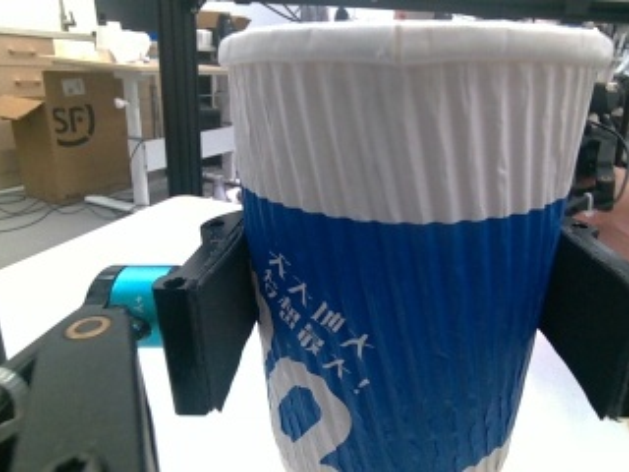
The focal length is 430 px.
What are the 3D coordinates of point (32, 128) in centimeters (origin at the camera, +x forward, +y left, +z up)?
(224.1, 139.1, 53.3)

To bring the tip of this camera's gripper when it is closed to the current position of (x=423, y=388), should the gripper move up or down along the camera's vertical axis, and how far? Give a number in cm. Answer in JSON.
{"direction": "down", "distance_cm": 1.9}

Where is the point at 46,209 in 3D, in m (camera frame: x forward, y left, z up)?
(2.292, 1.355, 0.136)

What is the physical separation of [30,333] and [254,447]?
206mm

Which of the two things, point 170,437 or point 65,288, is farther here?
point 65,288

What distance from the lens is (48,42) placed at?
2559 millimetres

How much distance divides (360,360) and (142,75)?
226.6 cm

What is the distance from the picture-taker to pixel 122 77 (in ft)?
6.608

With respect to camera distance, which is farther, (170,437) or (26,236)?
(26,236)

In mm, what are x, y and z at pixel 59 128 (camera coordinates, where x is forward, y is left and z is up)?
(2237, 1259, 535)

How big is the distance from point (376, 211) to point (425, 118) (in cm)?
1.4

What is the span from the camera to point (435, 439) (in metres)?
0.078

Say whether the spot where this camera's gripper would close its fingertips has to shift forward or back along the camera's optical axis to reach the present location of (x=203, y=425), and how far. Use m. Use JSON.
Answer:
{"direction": "forward", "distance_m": 0.154}

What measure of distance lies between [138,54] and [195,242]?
1.915 metres

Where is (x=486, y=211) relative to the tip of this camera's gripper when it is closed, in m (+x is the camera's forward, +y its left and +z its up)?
(-0.052, -0.005, 0.011)

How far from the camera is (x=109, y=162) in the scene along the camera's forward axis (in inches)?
99.05

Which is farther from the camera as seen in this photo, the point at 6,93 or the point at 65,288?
the point at 6,93

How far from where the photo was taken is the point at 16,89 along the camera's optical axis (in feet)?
8.056

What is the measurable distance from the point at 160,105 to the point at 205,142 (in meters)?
0.319

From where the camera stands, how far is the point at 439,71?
0.165 feet

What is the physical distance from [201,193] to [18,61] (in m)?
1.764

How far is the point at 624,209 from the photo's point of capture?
28.3 centimetres

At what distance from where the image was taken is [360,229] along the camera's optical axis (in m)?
0.062

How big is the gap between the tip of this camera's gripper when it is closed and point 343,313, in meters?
0.046

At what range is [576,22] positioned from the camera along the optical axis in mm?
843

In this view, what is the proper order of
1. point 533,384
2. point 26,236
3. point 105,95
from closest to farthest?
point 533,384, point 26,236, point 105,95

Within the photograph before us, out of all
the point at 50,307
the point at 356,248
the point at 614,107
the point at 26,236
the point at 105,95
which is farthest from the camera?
the point at 105,95
